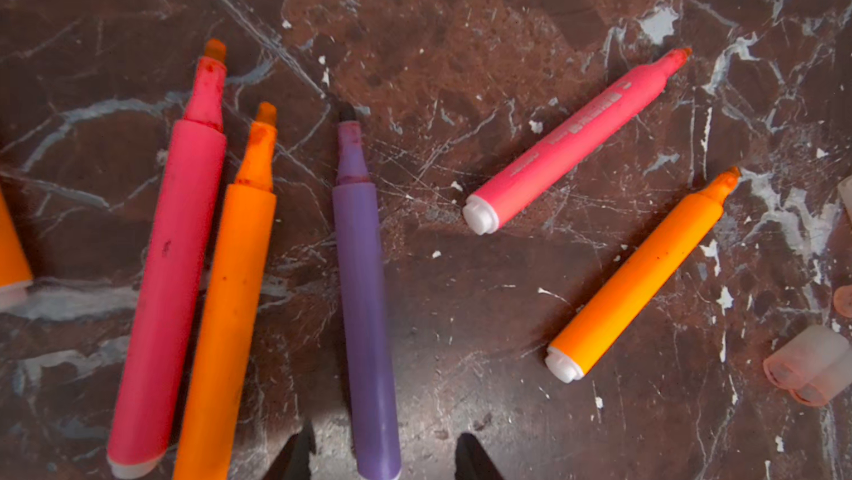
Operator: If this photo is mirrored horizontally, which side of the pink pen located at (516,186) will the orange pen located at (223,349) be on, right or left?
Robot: right
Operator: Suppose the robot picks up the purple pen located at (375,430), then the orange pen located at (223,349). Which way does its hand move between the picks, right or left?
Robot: left
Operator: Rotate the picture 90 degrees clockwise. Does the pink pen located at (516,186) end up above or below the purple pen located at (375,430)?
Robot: below
